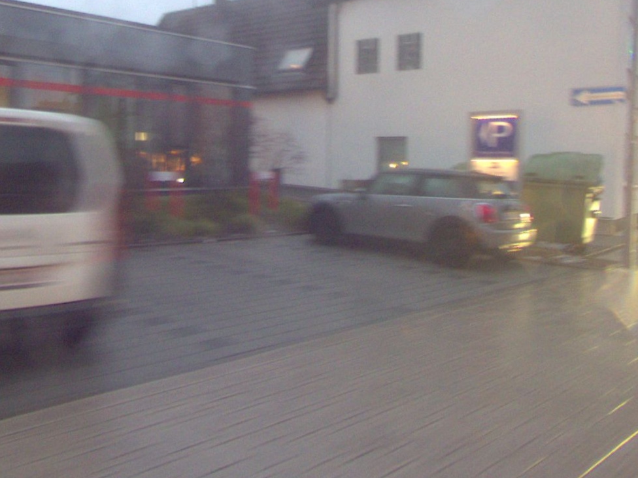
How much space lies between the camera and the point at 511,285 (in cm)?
906

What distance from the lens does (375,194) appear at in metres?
11.2

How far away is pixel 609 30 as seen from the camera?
1609 cm

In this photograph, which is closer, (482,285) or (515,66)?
(482,285)

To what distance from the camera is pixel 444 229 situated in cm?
1049

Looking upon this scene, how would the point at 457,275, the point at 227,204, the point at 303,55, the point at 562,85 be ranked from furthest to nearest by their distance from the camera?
the point at 303,55, the point at 562,85, the point at 227,204, the point at 457,275

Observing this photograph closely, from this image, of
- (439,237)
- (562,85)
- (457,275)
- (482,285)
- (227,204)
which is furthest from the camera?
(562,85)

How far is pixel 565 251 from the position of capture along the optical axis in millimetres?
12221

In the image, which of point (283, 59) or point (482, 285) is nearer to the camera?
point (482, 285)

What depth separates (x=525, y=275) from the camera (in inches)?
383

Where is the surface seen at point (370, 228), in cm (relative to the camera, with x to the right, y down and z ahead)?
(83, -19, 1127)

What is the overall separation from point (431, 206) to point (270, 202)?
458cm

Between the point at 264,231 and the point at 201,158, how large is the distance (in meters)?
1.92

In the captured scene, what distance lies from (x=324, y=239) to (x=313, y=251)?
122 cm

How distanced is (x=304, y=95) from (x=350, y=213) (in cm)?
971

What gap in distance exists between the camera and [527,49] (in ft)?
55.6

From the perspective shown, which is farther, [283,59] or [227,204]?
[283,59]

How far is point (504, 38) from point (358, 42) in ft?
13.4

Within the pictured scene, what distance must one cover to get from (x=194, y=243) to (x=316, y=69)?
11.0 metres

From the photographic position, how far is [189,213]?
12.8 meters

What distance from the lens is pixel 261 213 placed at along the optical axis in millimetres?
13539

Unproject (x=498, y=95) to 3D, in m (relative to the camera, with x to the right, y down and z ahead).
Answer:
(4.46, -3.55, 17.44)

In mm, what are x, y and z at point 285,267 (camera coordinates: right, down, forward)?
(-476, 373, 8977)
